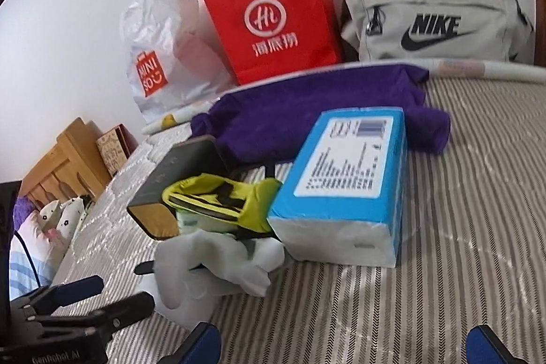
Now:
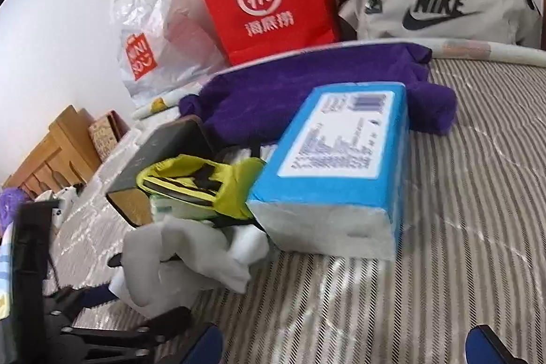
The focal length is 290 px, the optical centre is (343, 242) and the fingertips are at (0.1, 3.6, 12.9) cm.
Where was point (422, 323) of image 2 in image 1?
[420, 321]
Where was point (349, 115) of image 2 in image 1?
[354, 139]
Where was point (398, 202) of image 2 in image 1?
[397, 216]
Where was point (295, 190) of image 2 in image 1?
[309, 207]
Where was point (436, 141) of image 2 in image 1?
[431, 160]
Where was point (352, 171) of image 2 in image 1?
[358, 192]
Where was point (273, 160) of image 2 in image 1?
[289, 181]
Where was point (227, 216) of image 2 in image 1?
[249, 230]
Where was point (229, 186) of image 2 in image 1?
[250, 203]
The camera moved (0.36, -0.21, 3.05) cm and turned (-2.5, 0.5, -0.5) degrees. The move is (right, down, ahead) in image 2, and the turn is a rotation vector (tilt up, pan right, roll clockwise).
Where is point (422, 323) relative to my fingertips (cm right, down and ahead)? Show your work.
In image 1: (420, 321)
Lens distortion: small
With the camera's turn undone = (420, 321) rotated by (2.5, -0.5, 0.5) degrees = (416, 308)
Disparity in y = 308 − 323 = -15 px
Pixels from centre = 308 − 242 = 66 px
Depth = (focal length × move down − pixels from centre × move ahead) / disparity = (290 × (-0.21) − 66 × 3.05) / (-15) = (-60.9 − 201.3) / (-15) = -262.2 / (-15) = 17.5 cm
Right of the camera ≈ 5.0 cm
Down from the camera ≈ 5.2 cm
From the fingertips = (right, down, depth) − fingertips = (5.0, 5.2, 17.5) − (0.1, 3.6, 12.9) = (4.9, 1.6, 4.6) cm
Is that point where the fingertips would close? no
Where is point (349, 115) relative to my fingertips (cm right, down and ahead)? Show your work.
In image 1: (354, 139)
Lens distortion: too large to triangulate
Estimated depth ≈ 20.5 cm
Right of the camera ≈ 0.4 cm
Down from the camera ≈ -9.7 cm
From the fingertips = (right, down, depth) − fingertips = (0.4, -9.7, 20.5) − (0.1, 3.6, 12.9) = (0.3, -13.3, 7.6) cm
Is that point where the fingertips would close? no
